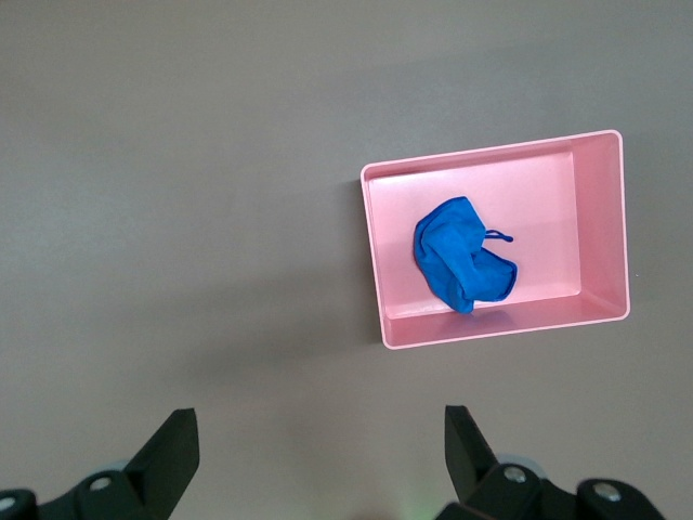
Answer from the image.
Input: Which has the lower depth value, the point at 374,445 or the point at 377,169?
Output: The point at 377,169.
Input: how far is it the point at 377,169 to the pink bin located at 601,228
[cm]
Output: Approximately 31.6 cm.
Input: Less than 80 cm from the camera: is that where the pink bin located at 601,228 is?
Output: Yes.
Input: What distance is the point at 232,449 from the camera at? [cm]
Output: Approximately 68.9 cm.
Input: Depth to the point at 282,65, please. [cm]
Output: Approximately 59.4 cm.
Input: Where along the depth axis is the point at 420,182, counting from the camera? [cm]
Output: Approximately 61.5 cm.
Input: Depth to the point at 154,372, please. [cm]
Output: Approximately 67.1 cm.
